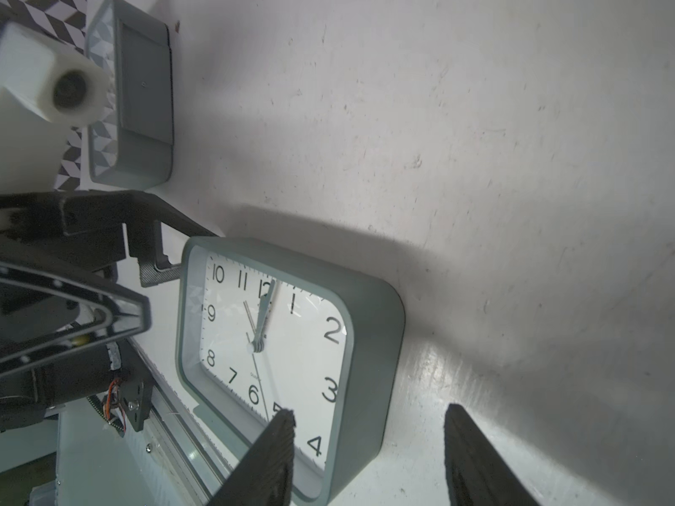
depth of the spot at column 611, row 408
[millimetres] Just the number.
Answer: 95
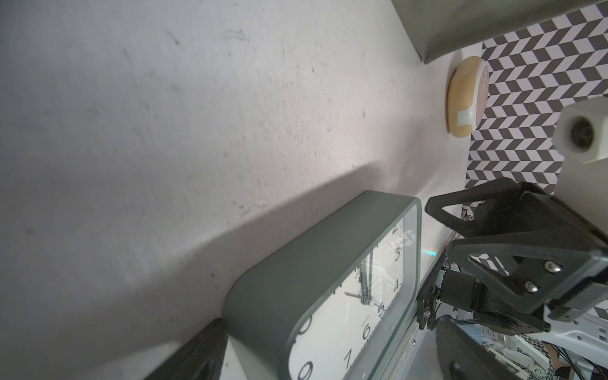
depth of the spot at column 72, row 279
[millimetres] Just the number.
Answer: 61
